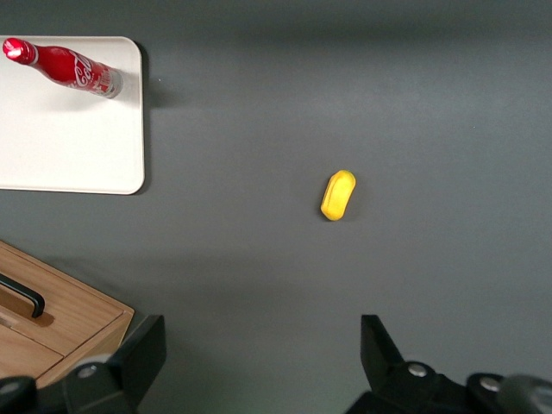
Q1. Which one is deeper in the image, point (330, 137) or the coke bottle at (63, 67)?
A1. point (330, 137)

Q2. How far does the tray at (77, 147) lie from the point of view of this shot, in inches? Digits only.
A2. 23.2

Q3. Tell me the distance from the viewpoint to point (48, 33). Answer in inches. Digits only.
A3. 22.3

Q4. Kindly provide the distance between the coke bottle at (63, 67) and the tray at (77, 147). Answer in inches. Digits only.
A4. 6.9

